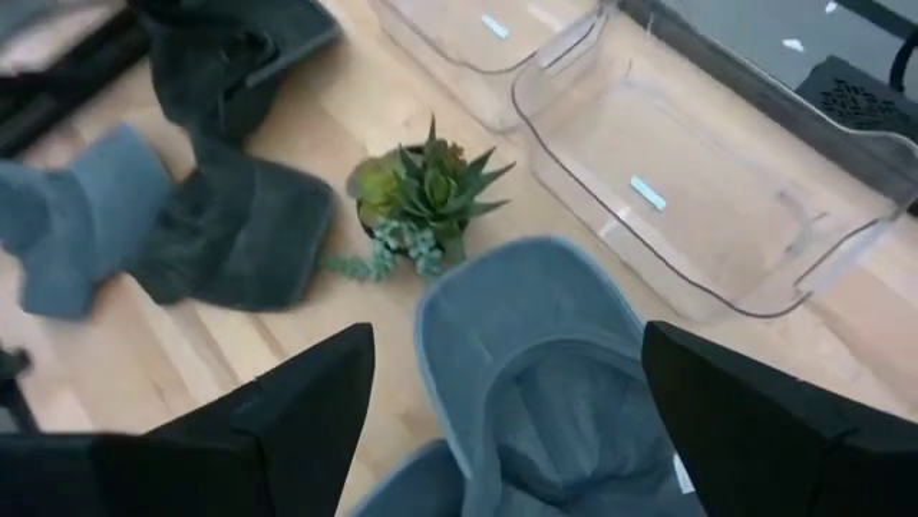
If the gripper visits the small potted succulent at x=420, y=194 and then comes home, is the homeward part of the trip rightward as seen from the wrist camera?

Yes.

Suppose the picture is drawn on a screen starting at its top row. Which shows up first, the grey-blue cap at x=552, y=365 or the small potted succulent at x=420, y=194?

The small potted succulent.

